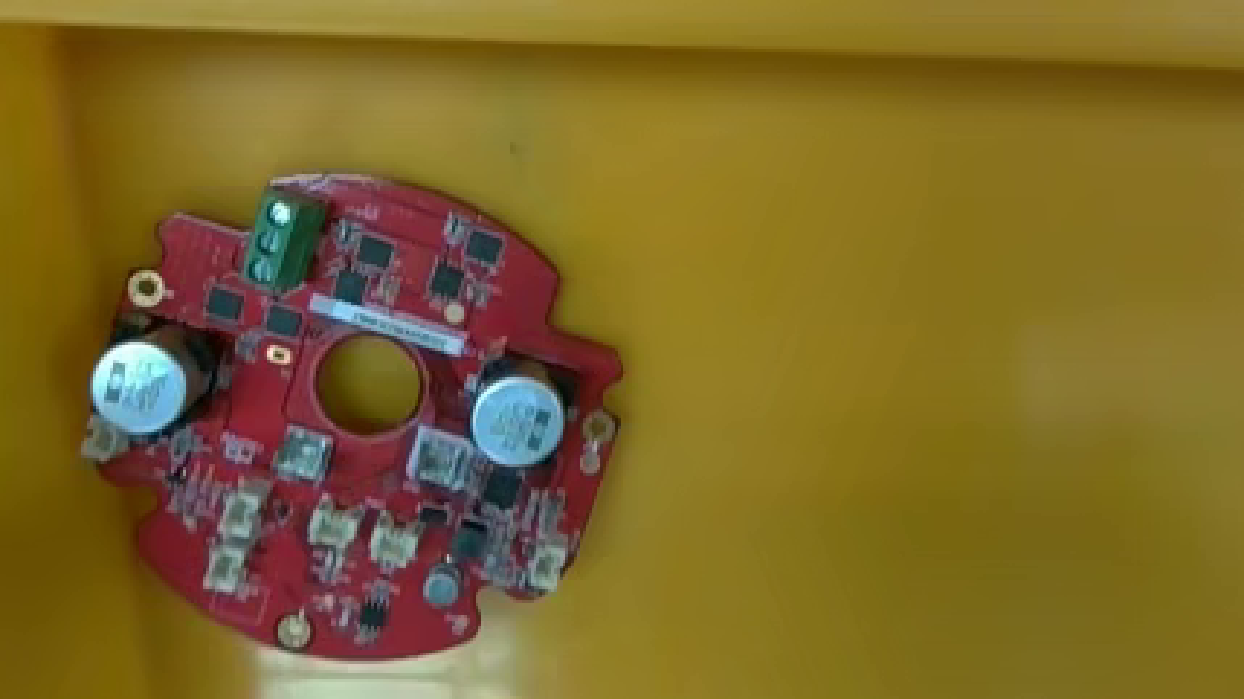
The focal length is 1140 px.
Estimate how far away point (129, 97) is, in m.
0.196
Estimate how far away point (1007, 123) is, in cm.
20.1
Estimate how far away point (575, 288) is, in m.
0.209
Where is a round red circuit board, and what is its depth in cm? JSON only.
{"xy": [363, 413], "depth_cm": 21.2}
